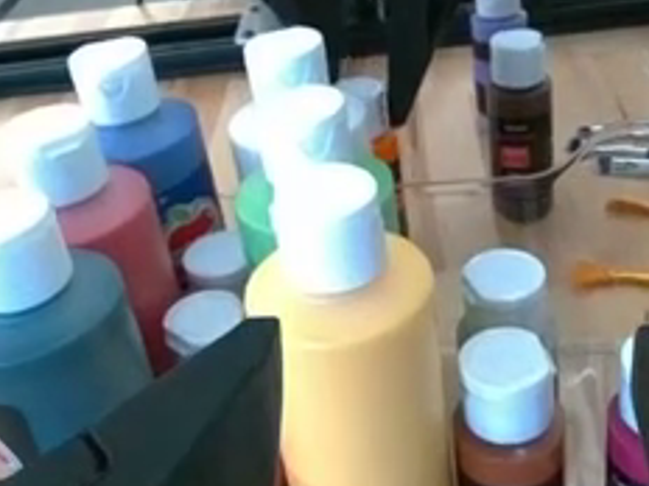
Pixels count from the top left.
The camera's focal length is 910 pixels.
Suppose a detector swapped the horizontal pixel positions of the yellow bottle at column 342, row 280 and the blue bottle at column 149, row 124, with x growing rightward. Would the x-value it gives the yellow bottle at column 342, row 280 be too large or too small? Too small
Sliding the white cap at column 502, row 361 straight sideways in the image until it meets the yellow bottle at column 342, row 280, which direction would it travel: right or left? Left
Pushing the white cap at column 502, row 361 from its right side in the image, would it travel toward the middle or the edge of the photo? The middle
